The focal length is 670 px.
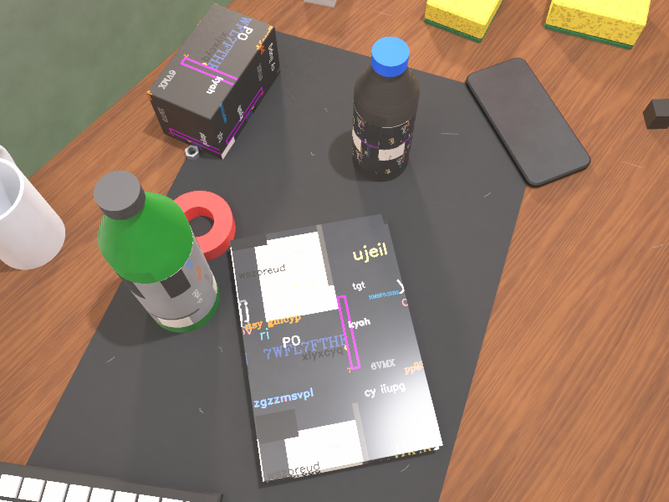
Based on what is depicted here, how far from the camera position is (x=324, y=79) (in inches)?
28.27

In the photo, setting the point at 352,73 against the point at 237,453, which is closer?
the point at 237,453

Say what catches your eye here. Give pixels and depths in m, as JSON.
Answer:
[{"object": "box", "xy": [216, 80], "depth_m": 0.632}, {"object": "book", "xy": [330, 349], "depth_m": 0.573}, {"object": "block", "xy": [657, 114], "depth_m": 0.670}, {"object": "phone", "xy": [527, 122], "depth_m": 0.683}]

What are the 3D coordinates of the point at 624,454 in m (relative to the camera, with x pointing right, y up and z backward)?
(0.241, -0.170, -0.558)

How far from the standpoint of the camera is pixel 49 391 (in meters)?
0.585

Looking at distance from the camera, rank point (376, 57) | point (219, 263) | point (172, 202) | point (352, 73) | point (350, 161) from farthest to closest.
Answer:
point (352, 73)
point (350, 161)
point (219, 263)
point (376, 57)
point (172, 202)

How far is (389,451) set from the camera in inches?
21.18

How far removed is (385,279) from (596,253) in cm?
20.6

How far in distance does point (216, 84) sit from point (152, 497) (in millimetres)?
367

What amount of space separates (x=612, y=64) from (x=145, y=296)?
1.788ft

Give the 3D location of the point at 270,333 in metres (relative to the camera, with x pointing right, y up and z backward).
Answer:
(-0.055, -0.071, -0.579)

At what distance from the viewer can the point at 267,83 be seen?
701 millimetres

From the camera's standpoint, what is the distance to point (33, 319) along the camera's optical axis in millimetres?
612

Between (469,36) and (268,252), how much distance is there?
339 millimetres

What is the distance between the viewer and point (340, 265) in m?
0.604

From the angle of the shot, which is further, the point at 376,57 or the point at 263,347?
the point at 263,347

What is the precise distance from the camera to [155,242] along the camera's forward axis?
1.524 ft

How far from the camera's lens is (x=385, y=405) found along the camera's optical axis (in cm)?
55.3
